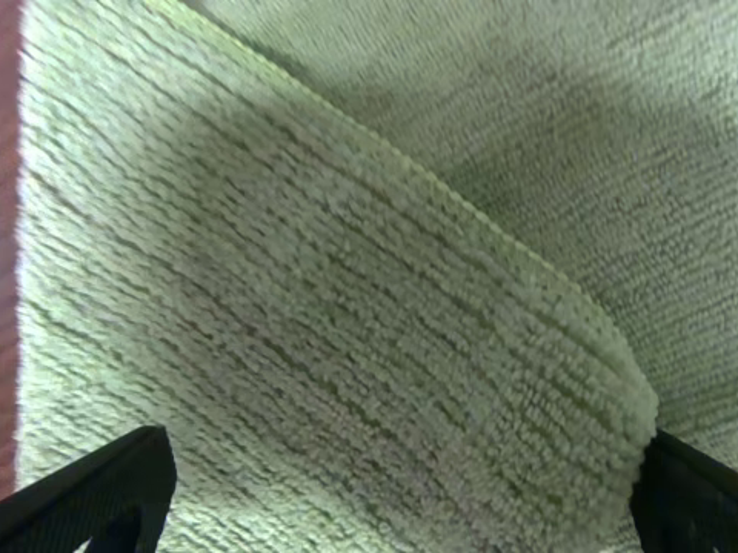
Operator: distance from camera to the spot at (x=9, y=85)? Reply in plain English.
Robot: Close to 12.7 cm.
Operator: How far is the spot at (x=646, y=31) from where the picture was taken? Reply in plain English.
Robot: Maybe 8.9 cm.
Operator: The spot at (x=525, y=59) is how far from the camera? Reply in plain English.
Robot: It's about 9.5 cm away.
